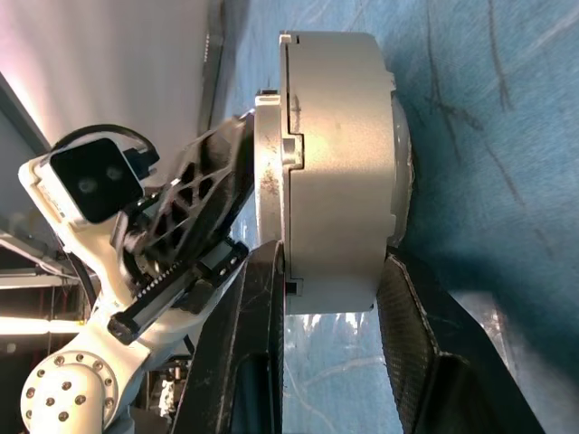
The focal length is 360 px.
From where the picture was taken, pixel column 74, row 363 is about 21.8 centimetres away.
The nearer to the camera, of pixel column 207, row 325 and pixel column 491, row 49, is pixel column 207, row 325.
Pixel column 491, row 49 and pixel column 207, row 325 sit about 9.4 centimetres from each other.
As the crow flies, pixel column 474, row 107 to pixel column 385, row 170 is 3.5 centimetres.
